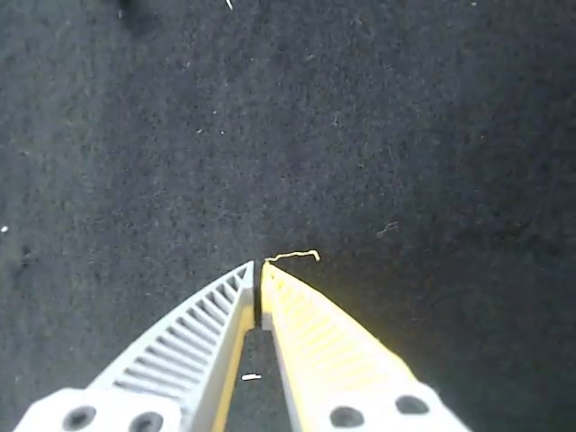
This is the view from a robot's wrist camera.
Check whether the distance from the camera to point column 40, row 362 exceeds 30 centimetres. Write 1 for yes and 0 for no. 0
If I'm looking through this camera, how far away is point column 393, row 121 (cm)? 13.4 centimetres
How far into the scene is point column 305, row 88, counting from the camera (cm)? 13.8 centimetres
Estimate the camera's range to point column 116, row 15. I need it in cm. 14.9 centimetres
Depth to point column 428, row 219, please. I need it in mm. 131 millimetres
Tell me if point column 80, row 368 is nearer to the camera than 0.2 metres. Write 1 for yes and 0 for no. 1
